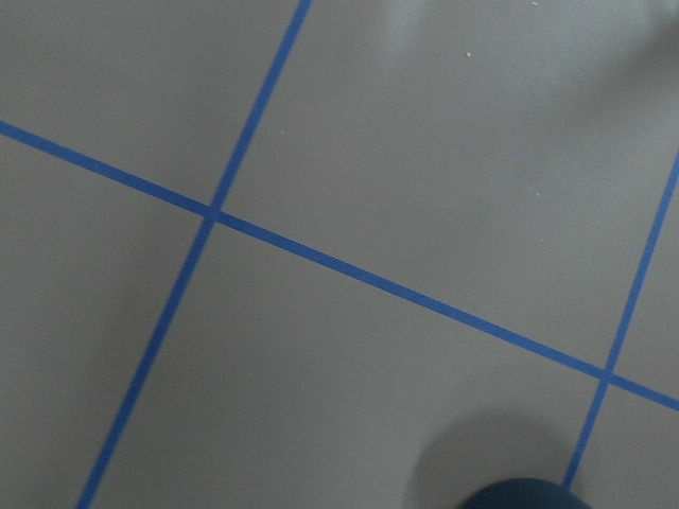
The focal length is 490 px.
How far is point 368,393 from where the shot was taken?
1.457 feet

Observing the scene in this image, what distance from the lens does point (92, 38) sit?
0.403 m

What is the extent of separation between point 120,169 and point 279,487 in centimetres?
30.4

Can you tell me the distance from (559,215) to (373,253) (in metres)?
0.187

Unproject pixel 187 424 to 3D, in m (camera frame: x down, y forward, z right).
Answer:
(0.143, 0.417, -0.129)

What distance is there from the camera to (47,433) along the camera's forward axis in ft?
1.312

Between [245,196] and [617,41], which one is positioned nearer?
[245,196]

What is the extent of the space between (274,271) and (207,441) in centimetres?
15.5

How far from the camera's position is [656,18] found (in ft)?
1.606

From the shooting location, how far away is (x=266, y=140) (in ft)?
1.408

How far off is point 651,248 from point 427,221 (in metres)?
0.236

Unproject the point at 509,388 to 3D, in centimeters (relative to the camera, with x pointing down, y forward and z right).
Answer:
(12.5, 46.6, 16.1)

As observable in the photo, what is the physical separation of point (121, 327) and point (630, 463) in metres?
0.499

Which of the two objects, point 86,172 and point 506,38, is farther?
point 506,38

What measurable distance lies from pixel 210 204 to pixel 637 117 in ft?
1.381

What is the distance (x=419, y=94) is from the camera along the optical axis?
45.2 centimetres

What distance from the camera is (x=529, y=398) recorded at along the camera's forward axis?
46.9 centimetres

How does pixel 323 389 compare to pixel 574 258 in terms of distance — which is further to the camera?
pixel 574 258

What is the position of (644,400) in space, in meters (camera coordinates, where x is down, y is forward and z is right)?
(0.143, 0.489, 0.304)

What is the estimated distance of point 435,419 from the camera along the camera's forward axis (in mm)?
454

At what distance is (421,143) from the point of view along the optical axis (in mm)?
452
